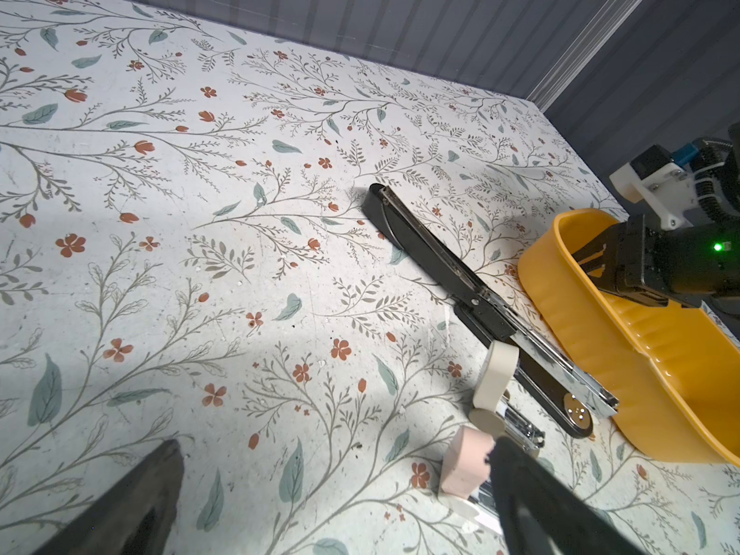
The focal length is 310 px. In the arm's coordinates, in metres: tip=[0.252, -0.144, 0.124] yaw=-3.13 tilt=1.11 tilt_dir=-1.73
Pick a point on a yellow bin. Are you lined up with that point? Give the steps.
Yellow bin: at (660, 380)
Going straight down, the gripper lands at: (270, 485)
Error right in the picture ~ 0.302 m
Error up in the picture ~ 0.068 m
Picture right, in the arm's axes = (cos(yaw), sin(yaw)) = (cos(-3.13), sin(-3.13)) = (-1.000, -0.012)
Picture up, in the arm's axes = (-sin(yaw), cos(yaw)) = (0.012, -1.000)
Move = error right * picture right + error up * picture up = 0.302 * (-1.000, -0.012) + 0.068 * (0.012, -1.000) = (-0.301, -0.072) m
Target = tip + move = (0.252, -0.144) + (-0.301, -0.072) = (-0.049, -0.216) m
Distance to move = sqrt((-0.301)**2 + (-0.072)**2) = 0.309 m
Lined up (within 0.02 m)? 0.309 >= 0.02, so no
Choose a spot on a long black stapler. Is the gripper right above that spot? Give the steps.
Long black stapler: at (562, 388)
Going straight down, the gripper lands at: (270, 485)
Error right in the picture ~ 0.255 m
Error up in the picture ~ 0.072 m
Picture right, in the arm's axes = (cos(yaw), sin(yaw)) = (cos(-3.13), sin(-3.13)) = (-1.000, -0.012)
Picture up, in the arm's axes = (-sin(yaw), cos(yaw)) = (0.012, -1.000)
Move = error right * picture right + error up * picture up = 0.255 * (-1.000, -0.012) + 0.072 * (0.012, -1.000) = (-0.254, -0.075) m
Target = tip + move = (0.252, -0.144) + (-0.254, -0.075) = (-0.002, -0.219) m
Distance to move = sqrt((-0.254)**2 + (-0.075)**2) = 0.265 m
Lined up (within 0.02 m)? 0.265 >= 0.02, so no
